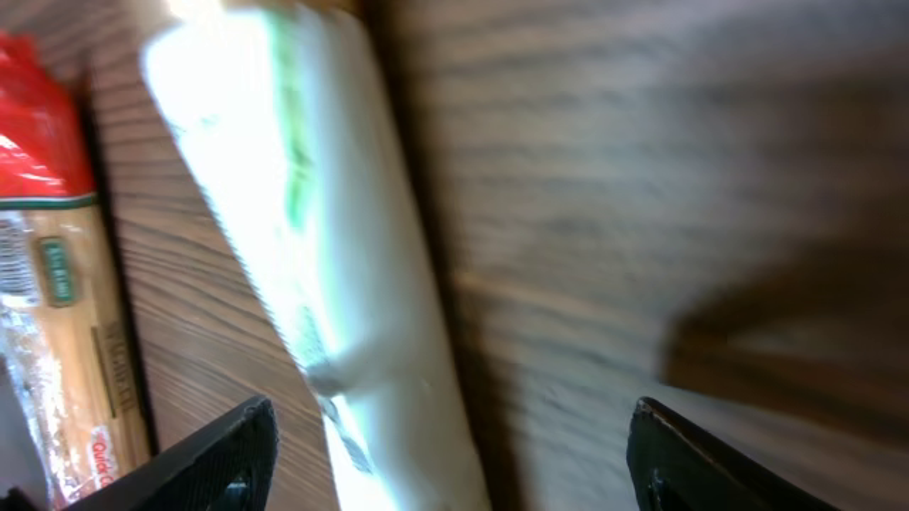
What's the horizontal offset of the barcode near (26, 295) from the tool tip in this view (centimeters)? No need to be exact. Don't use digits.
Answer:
nineteen centimetres left
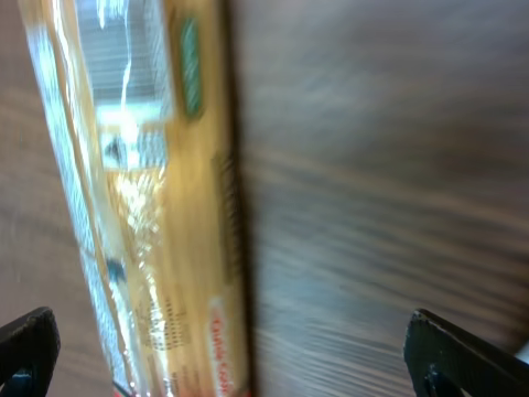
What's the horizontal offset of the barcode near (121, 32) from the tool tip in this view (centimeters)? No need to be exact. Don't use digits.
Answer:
three centimetres left
